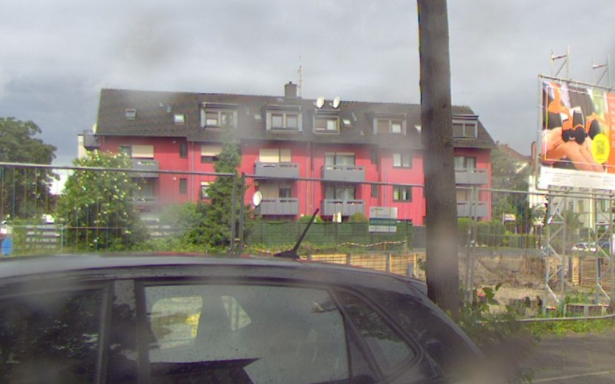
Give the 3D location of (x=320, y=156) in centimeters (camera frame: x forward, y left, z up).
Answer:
(6556, -116, 289)

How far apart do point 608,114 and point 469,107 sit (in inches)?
2311

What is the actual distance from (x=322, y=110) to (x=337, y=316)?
62.6 meters

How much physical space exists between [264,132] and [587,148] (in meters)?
48.5

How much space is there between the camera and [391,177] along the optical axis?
384 inches

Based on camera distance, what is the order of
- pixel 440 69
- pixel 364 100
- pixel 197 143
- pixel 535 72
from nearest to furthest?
pixel 440 69 < pixel 535 72 < pixel 197 143 < pixel 364 100

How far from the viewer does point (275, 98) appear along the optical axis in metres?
63.8

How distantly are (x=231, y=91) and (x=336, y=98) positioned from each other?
959cm

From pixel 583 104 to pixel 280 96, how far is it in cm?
5490

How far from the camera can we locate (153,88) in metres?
67.0

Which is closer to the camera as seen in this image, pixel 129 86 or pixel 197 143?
pixel 197 143

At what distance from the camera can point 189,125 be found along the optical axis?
62079mm

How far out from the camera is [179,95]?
219ft

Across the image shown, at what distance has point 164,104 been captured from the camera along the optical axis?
64968 millimetres

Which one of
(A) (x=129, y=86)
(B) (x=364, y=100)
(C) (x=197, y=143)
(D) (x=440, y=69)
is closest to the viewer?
(D) (x=440, y=69)

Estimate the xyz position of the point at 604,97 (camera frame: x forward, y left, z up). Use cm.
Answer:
(1560, -608, 186)

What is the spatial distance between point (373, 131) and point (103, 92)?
75.5ft

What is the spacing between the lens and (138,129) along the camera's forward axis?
6172 centimetres

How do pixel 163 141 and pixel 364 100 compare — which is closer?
pixel 163 141

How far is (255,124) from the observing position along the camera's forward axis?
209ft

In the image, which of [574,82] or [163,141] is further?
[163,141]

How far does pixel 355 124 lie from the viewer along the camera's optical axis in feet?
220

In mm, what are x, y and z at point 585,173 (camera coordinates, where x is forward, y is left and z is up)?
(15249, -5594, 362)
